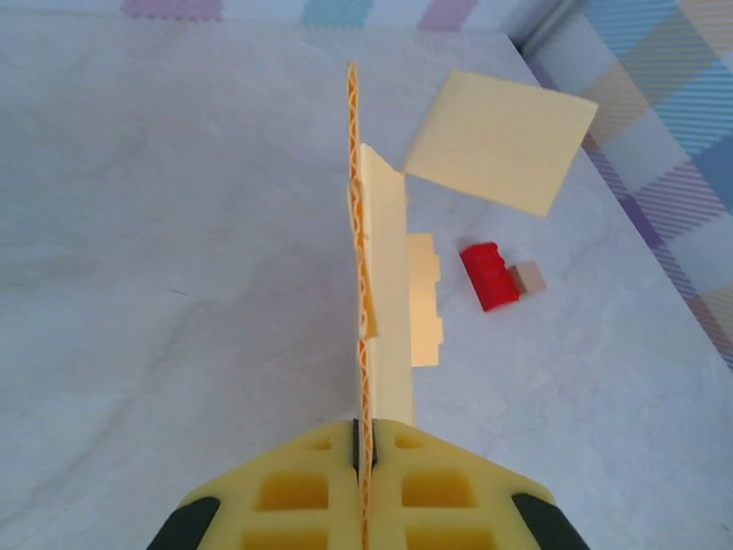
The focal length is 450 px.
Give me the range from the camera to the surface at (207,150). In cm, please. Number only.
36.3
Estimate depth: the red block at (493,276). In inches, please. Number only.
16.5
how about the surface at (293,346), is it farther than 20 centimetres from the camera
yes
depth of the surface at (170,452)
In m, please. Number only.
0.264
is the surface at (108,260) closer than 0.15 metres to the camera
no
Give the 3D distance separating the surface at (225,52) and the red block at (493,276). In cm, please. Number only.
32.6
